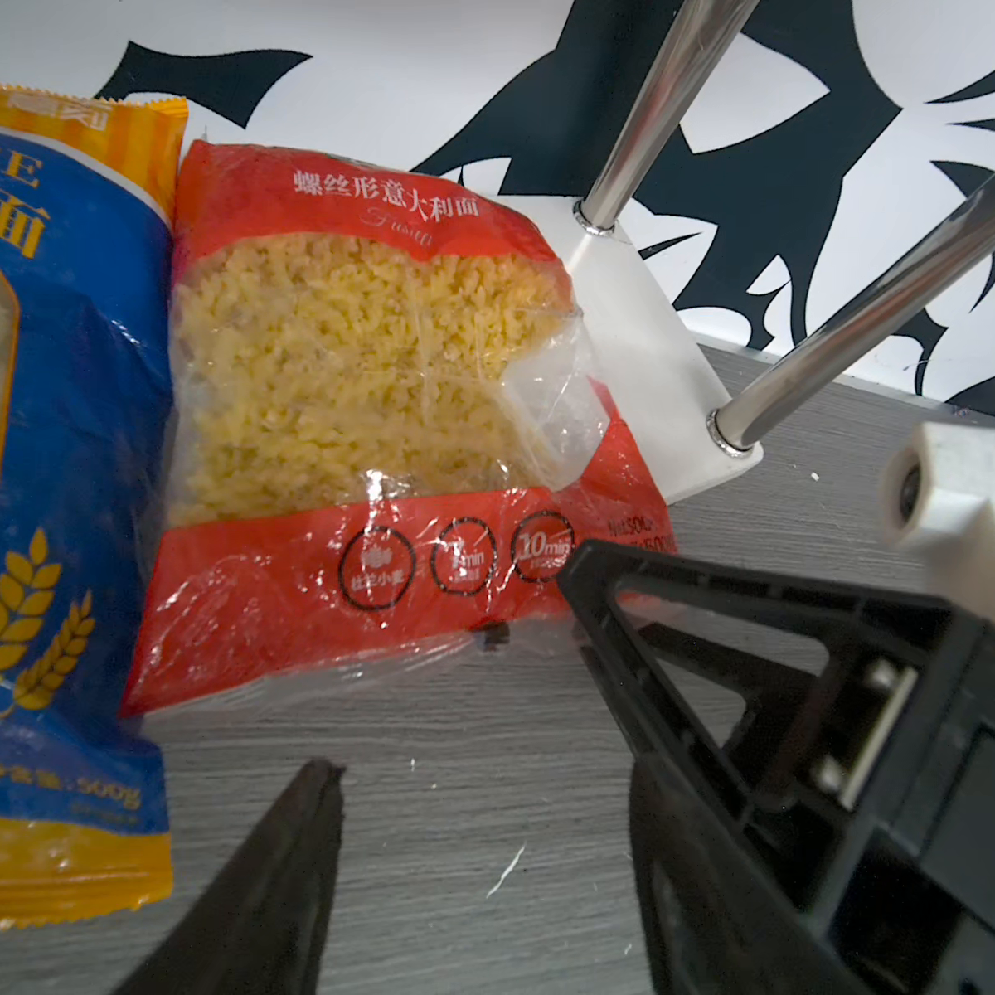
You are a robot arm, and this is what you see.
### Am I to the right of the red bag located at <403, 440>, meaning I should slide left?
yep

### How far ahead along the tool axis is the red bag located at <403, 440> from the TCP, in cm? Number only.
10

